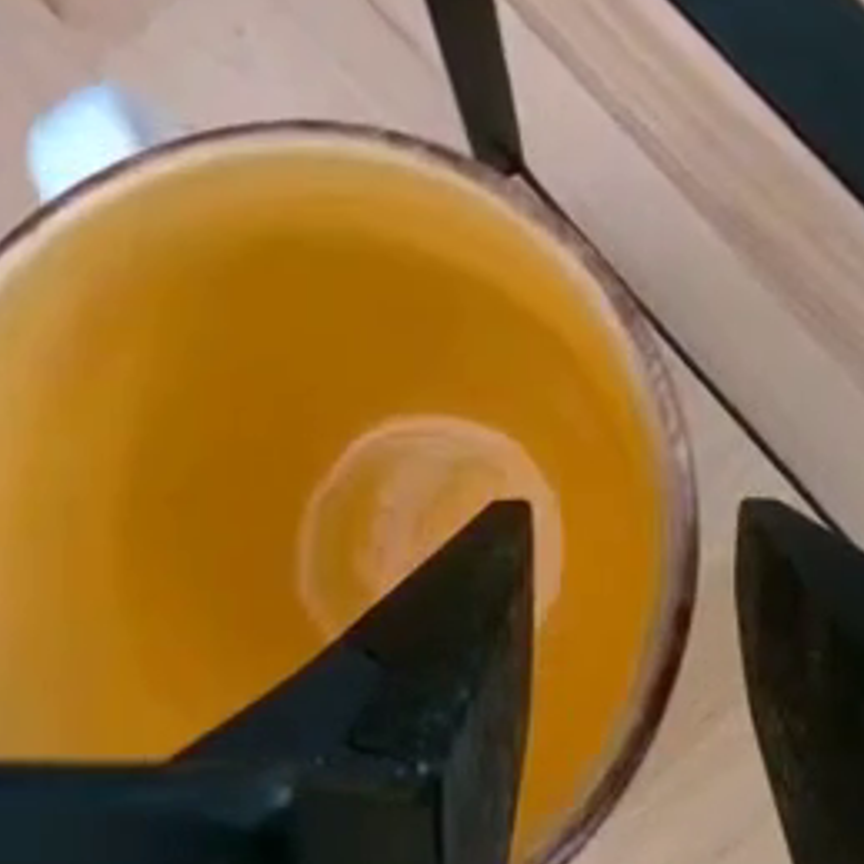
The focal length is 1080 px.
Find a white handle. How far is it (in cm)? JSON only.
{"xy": [95, 128], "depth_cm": 28.4}
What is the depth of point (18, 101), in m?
0.287
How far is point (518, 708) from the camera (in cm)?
8.9
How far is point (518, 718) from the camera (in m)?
0.090
